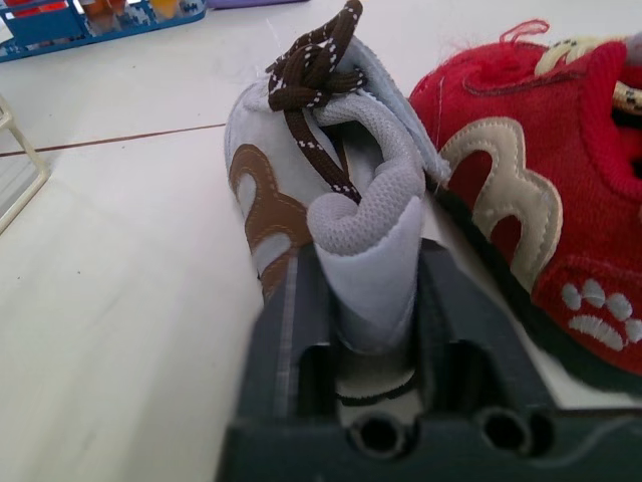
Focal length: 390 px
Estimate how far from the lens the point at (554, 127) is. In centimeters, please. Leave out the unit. 10.0
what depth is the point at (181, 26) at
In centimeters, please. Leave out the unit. 39.8
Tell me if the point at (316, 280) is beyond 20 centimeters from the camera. no
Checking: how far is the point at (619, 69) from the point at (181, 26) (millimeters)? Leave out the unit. 415
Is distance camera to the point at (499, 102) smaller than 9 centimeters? no
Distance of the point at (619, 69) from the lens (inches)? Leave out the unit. 3.7
